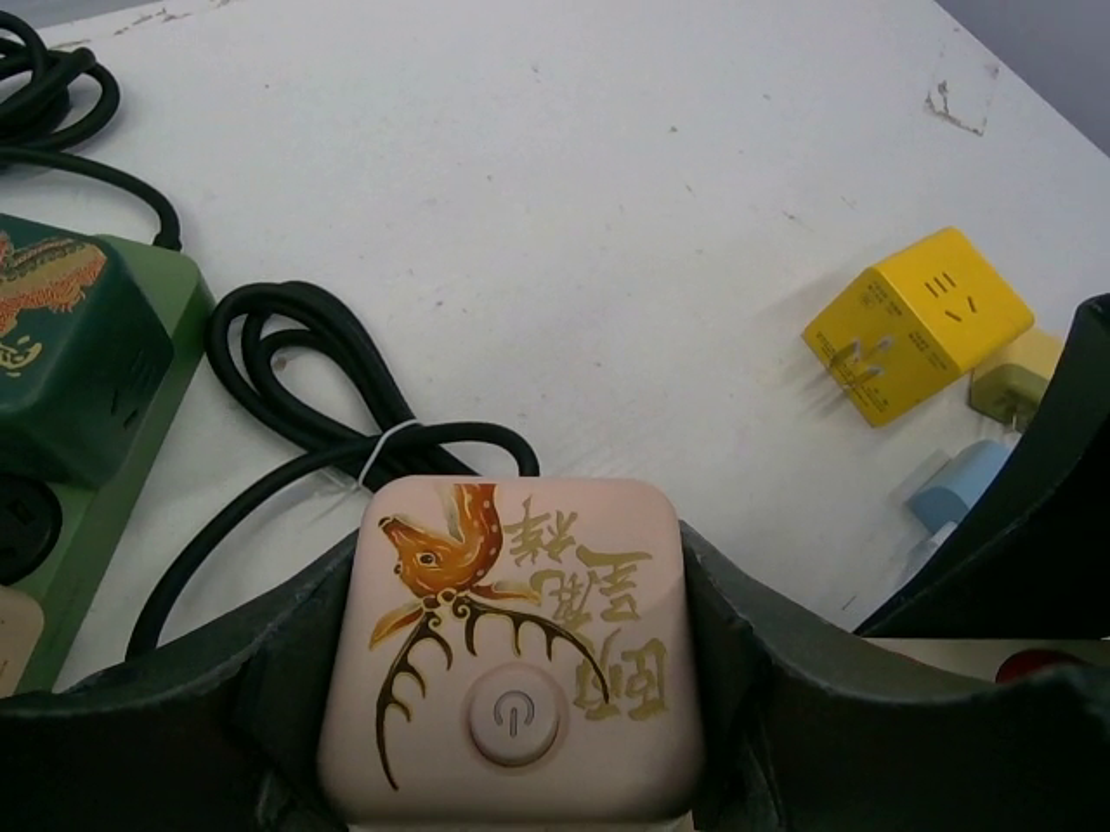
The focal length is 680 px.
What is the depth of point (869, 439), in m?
0.319
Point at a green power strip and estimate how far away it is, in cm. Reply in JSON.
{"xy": [101, 312], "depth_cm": 17.6}
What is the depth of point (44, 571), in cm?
19.7
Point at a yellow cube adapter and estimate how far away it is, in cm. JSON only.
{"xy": [930, 311], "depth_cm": 27.8}
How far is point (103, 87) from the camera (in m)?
0.290
